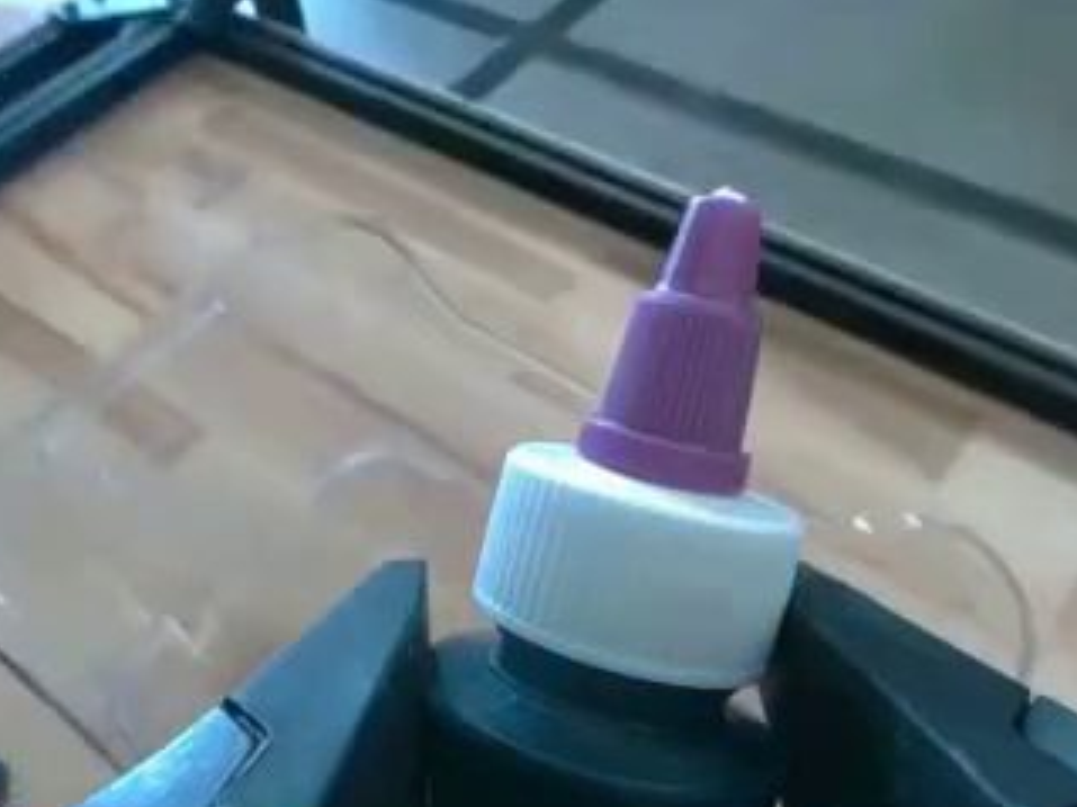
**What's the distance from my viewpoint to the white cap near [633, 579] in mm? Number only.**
88

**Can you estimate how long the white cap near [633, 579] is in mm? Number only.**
26

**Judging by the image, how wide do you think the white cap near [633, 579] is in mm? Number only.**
15

